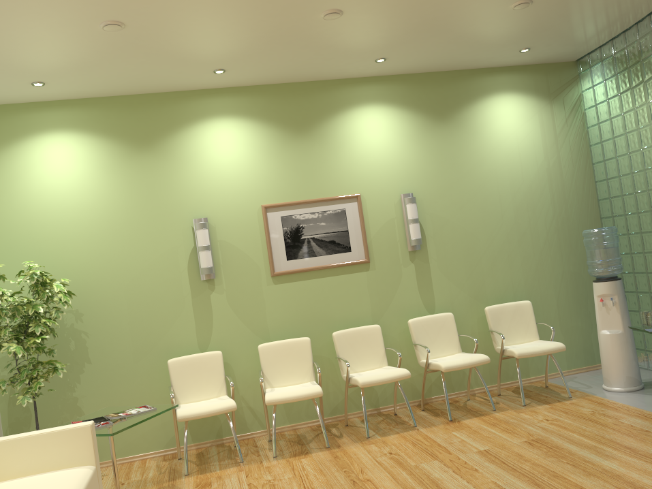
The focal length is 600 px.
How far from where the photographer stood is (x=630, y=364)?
5500 mm

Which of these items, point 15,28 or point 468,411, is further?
point 468,411

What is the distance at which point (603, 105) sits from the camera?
20.7ft

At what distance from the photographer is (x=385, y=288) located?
605cm

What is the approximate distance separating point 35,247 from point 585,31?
543 cm

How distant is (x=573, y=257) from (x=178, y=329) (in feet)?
13.7

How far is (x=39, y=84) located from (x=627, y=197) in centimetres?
561

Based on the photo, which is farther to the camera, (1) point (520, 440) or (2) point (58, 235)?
(2) point (58, 235)

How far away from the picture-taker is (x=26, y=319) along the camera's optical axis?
15.6 feet

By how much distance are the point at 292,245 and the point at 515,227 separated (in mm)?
2387

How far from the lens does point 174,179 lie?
5.68 metres

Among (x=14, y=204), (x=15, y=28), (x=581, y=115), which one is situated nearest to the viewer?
(x=15, y=28)

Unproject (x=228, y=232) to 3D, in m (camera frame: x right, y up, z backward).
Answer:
(-0.93, 0.11, -5.76)

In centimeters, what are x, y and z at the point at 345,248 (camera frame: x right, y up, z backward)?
(20, -4, -599)

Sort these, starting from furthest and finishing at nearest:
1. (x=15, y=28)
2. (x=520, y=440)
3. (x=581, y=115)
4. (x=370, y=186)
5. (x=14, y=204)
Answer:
(x=581, y=115) → (x=370, y=186) → (x=14, y=204) → (x=520, y=440) → (x=15, y=28)

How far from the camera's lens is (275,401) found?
5000mm

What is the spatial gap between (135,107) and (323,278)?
94.8 inches

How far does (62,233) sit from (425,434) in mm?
3654

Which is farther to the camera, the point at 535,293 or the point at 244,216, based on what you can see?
the point at 535,293

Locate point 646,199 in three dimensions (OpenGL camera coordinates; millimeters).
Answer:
(3099, 438, -5862)

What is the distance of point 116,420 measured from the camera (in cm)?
441

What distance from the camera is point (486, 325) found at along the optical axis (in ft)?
20.5

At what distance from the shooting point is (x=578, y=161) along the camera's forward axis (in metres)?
6.59
